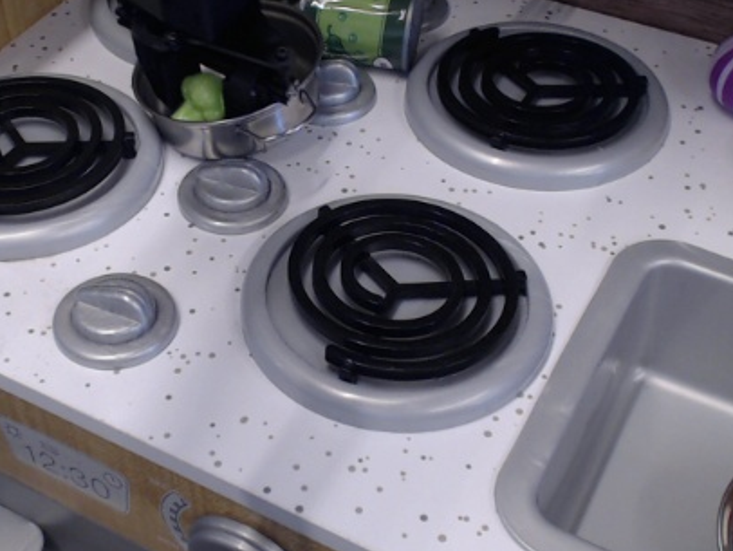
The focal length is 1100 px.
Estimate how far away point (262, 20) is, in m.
0.51
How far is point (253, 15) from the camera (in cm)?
51.0
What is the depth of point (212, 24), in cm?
49.6
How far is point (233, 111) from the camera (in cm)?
53.1
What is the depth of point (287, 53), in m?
0.50
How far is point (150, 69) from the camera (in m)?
0.55
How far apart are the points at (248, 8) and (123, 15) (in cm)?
6.8
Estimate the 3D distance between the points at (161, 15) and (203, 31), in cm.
2.7
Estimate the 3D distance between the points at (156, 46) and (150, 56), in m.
0.007
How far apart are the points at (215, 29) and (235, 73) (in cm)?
2.2
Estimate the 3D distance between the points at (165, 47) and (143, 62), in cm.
1.3
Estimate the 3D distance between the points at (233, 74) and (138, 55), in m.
0.06
